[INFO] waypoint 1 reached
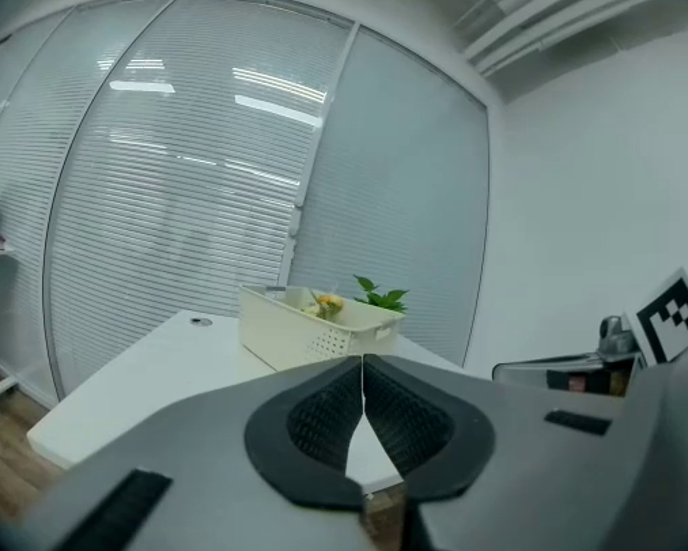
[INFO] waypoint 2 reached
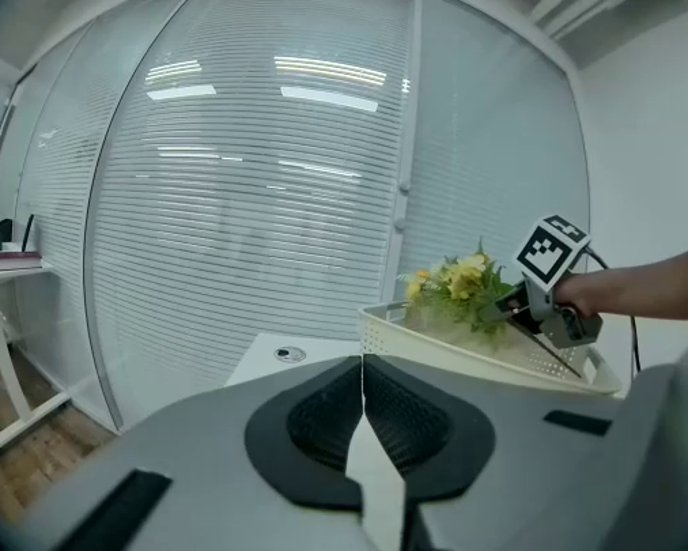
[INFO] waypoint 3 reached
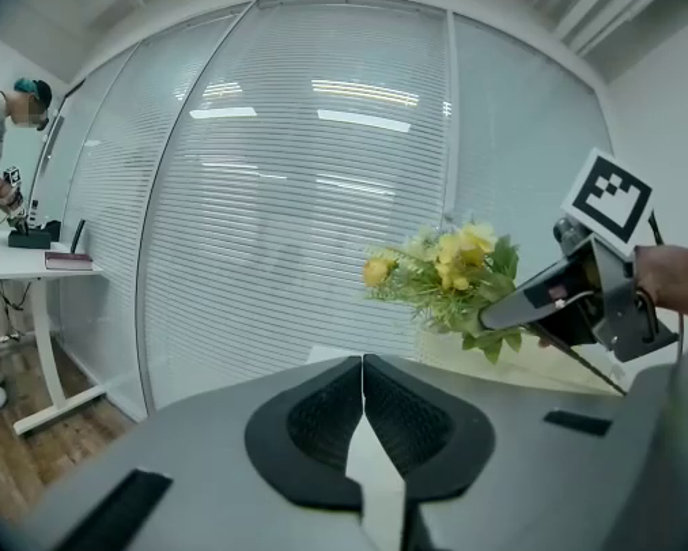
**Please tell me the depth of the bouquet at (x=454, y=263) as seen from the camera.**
0.181 meters

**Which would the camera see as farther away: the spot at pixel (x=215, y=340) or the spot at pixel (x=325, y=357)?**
the spot at pixel (x=215, y=340)

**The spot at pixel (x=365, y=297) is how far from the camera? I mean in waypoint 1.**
0.847 meters

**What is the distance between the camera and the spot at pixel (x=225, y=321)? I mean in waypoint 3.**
0.617 meters

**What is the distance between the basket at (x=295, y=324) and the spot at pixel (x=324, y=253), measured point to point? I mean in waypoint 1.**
0.450 meters

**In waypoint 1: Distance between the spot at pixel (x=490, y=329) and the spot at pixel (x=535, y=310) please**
0.295 meters

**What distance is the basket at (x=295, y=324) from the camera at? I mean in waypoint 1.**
0.363 meters

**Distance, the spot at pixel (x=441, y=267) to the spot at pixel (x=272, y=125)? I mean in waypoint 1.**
1.001 meters

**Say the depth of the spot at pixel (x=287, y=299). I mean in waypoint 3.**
0.599 meters

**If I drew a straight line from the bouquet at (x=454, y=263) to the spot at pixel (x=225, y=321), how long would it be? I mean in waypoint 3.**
0.676 meters

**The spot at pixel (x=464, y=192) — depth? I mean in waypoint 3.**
0.549 meters

